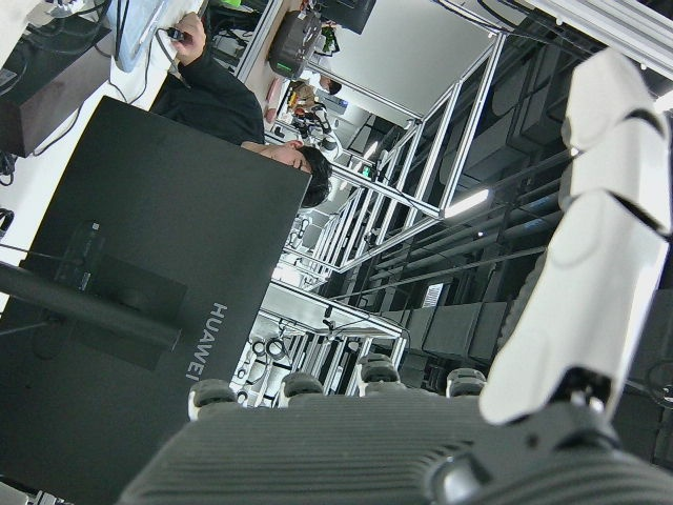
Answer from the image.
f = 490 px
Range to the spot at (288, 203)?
67.9 cm.

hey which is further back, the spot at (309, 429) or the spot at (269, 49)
The spot at (269, 49).

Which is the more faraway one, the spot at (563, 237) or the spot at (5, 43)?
The spot at (5, 43).

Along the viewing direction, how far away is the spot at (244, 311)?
66.1 cm.

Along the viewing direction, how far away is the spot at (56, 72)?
60.5 cm.

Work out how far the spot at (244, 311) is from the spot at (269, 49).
230.2 cm.

